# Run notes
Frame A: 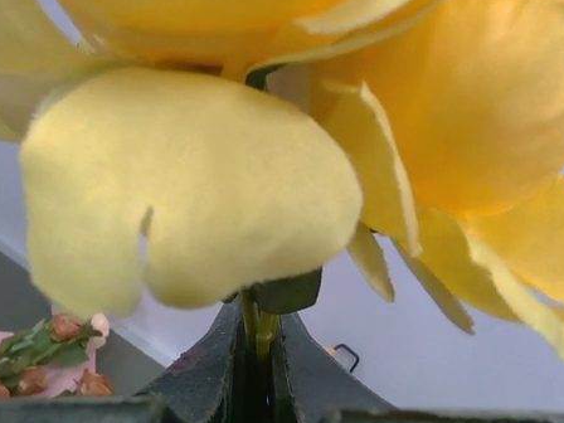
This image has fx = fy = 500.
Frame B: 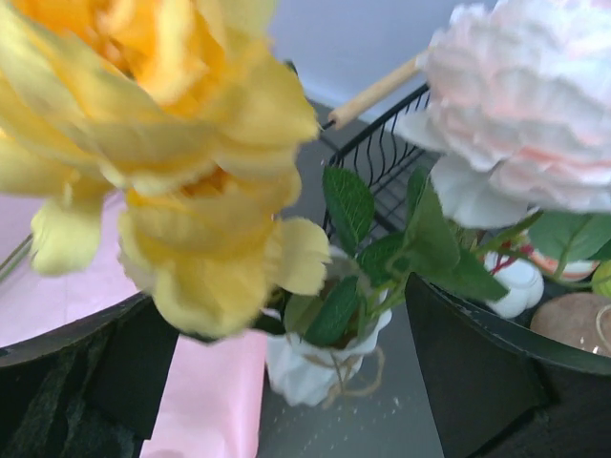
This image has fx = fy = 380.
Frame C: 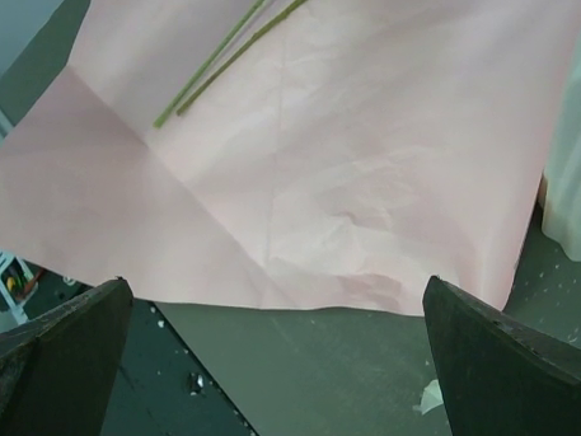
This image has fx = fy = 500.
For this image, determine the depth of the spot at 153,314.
18.3 inches.
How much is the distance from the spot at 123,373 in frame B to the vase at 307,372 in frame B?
Straight line: 6.4 inches.
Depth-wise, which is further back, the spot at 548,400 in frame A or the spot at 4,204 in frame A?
The spot at 4,204 in frame A lies farther out.
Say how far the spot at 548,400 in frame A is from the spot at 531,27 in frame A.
Close to 25.3 inches.
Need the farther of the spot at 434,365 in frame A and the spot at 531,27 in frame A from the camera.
The spot at 434,365 in frame A lies farther out.
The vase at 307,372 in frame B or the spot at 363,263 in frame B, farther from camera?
That's the vase at 307,372 in frame B.
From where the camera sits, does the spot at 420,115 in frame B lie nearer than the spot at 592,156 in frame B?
Nope
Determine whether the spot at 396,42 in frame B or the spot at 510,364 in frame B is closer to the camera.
The spot at 510,364 in frame B.
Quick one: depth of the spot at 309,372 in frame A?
The spot at 309,372 in frame A sits about 3.5 inches away.
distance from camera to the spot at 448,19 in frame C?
Maybe 17.1 inches.
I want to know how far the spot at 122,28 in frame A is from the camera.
I'd estimate 2.7 inches.
